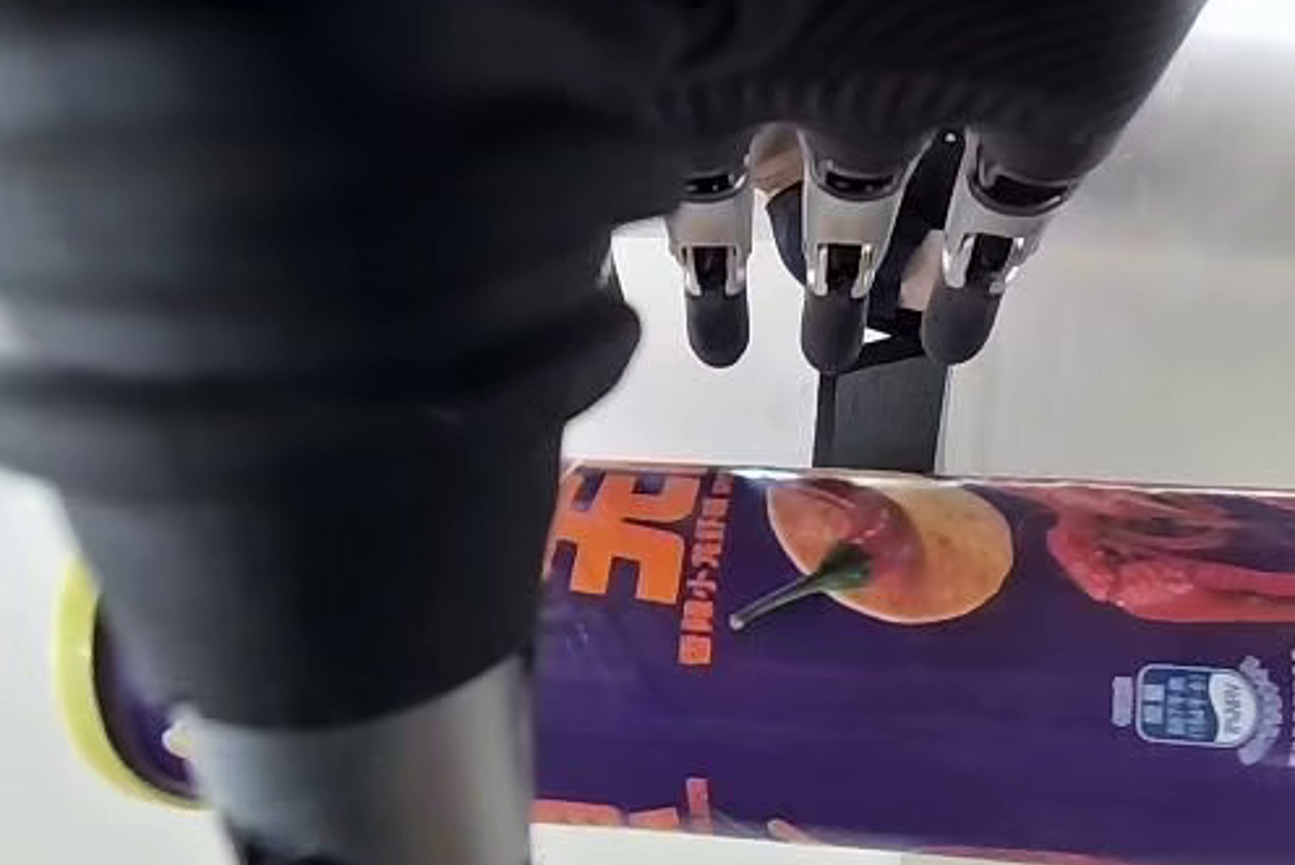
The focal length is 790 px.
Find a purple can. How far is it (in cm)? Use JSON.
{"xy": [1212, 683], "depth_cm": 11.8}
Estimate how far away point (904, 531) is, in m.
0.129
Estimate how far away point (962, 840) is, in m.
0.126
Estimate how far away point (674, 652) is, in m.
0.125
